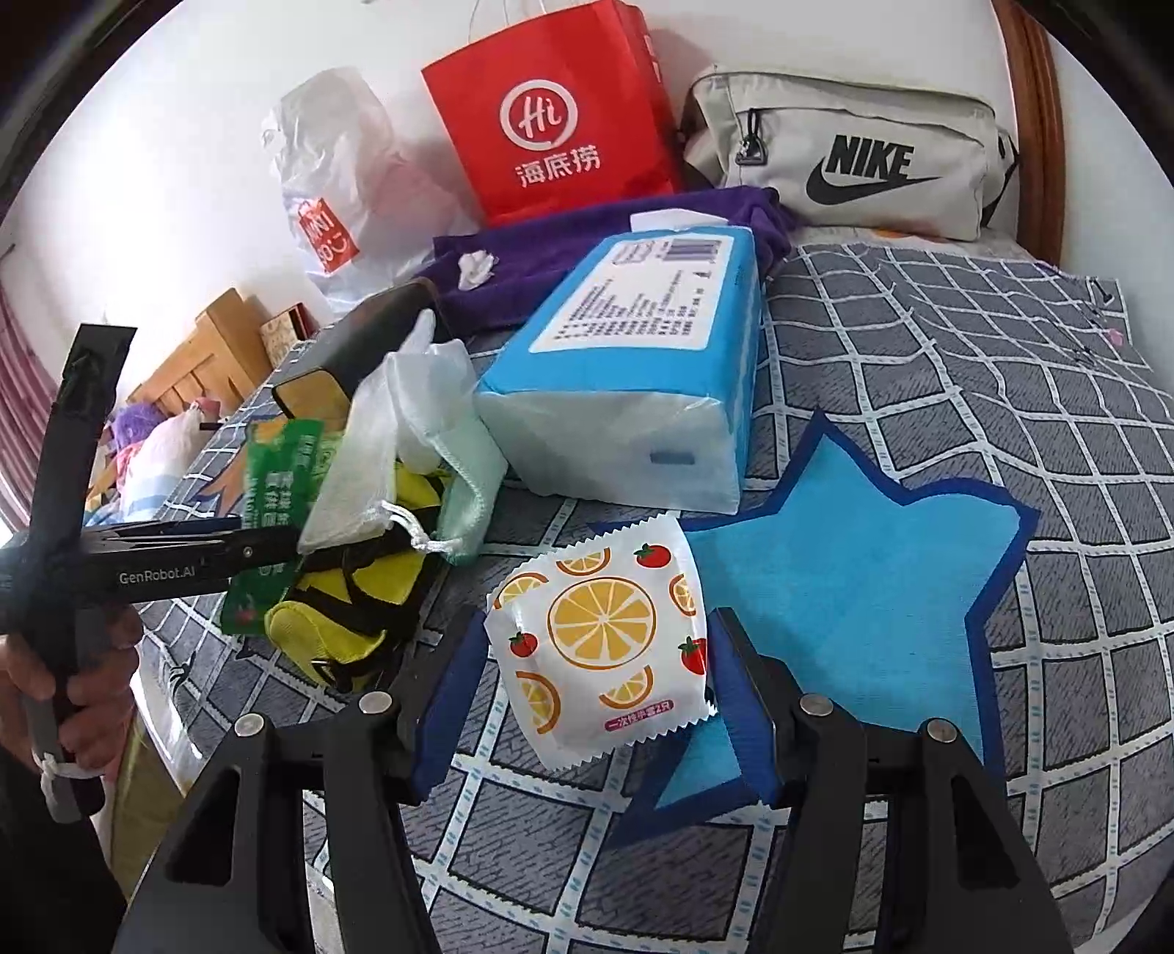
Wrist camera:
the orange-print packet aperture needed (m)	0.056
the red paper bag seen at column 556, row 111 to the orange-print packet seen at column 596, row 627 straight line (m)	0.479
